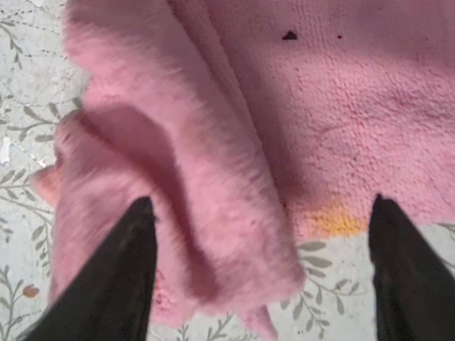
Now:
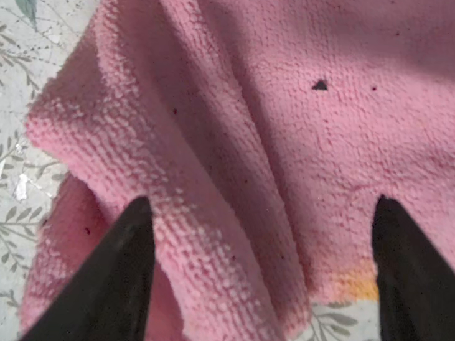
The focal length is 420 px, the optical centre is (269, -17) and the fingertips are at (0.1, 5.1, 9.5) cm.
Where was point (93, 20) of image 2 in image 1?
out of view
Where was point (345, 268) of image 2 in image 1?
[317, 205]
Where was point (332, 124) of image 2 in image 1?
[302, 72]
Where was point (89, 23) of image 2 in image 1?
out of view
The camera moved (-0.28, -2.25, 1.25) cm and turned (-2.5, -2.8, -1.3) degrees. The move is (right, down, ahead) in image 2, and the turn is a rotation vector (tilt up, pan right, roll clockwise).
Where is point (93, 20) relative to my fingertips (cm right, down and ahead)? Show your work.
In image 1: out of view, so can't triangulate
Depth ≈ 15.0 cm
Right of the camera = (x − centre x) × depth / focal length = (93 − 269) × 15.0 / 420 = -6.3 cm
Down from the camera = (y − centre y) × depth / focal length = (20 − (-17)) × 15.0 / 420 = 1.3 cm
Offset = (right, down, depth) − fingertips = (-6.3, 1.3, 15.0) − (0.1, 5.1, 9.5) = (-6.4, -3.8, 5.5) cm
Between the fingers? no
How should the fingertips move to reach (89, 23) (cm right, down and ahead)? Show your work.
In image 1: out of view, so can't triangulate
Depth ≈ 15.0 cm
Right of the camera = (x − centre x) × depth / focal length = (89 − 269) × 15.0 / 420 = -6.4 cm
Down from the camera = (y − centre y) × depth / focal length = (23 − (-17)) × 15.0 / 420 = 1.4 cm
Offset = (right, down, depth) − fingertips = (-6.4, 1.4, 15.0) − (0.1, 5.1, 9.5) = (-6.5, -3.7, 5.5) cm
Between the fingers? no
